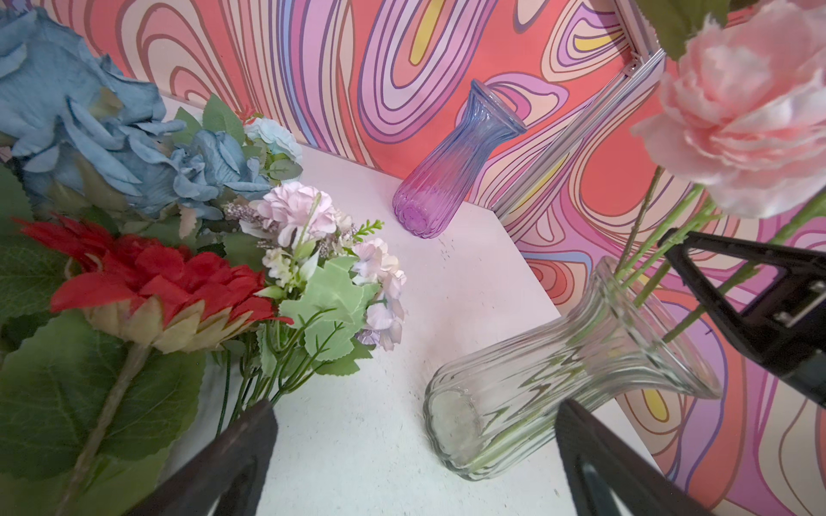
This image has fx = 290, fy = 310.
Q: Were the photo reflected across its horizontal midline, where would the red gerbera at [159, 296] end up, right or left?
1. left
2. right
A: 1. left
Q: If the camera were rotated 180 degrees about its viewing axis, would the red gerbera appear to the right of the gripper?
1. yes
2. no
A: 1. yes
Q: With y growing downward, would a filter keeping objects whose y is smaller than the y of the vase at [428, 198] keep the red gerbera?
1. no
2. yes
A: 1. no
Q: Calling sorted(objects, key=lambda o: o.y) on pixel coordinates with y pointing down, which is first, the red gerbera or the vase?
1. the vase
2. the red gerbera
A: 1. the vase
